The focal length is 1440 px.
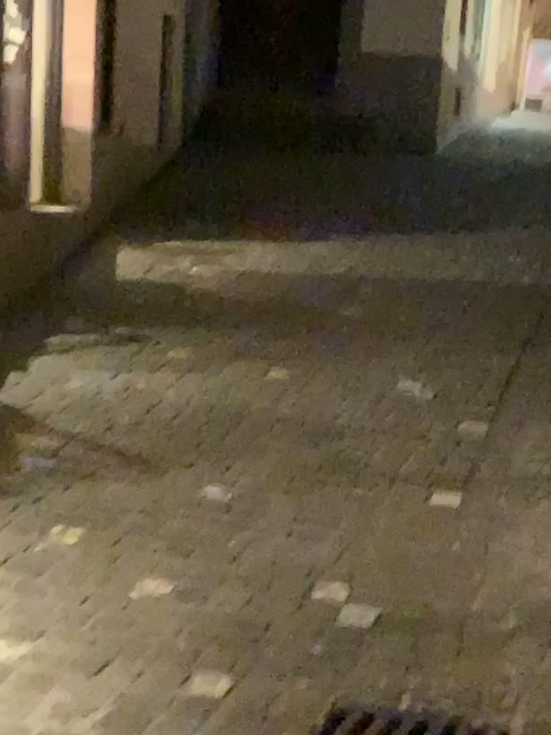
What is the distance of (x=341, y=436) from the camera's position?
452 centimetres

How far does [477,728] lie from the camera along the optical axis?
279 cm

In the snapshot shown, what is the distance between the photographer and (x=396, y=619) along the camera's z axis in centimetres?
328

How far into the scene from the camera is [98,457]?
13.9 feet

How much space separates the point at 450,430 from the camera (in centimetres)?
460

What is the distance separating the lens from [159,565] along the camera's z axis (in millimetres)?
3499

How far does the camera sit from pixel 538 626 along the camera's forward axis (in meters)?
3.24
